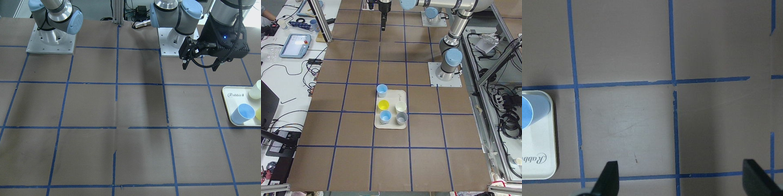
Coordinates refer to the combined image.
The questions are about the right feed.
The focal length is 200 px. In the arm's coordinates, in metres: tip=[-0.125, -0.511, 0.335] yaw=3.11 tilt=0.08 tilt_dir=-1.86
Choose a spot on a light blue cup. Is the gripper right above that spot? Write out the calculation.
Light blue cup: pixel (528, 116)
Spot straight below the gripper: (667, 109)
Gap right in the picture ≈ -0.297 m
Gap up in the picture ≈ 0.001 m
Picture right, in the arm's axes = (cos(yaw), sin(yaw)) = (cos(3.11), sin(3.11)) = (-1.000, 0.032)
Picture up, in the arm's axes = (-sin(yaw), cos(yaw)) = (-0.032, -1.000)
Move = gap right × picture right + gap up × picture up = -0.297 × (-1.000, 0.032) + 0.001 × (-0.032, -1.000) = (0.297, -0.011) m
New position = tip + move = (-0.125, -0.511) + (0.297, -0.011) = (0.172, -0.522) m
Length of the move = √(0.297² + (-0.011)²) = 0.297 m
Lined up (within 0.02 m)? 0.297 ≥ 0.02, so no
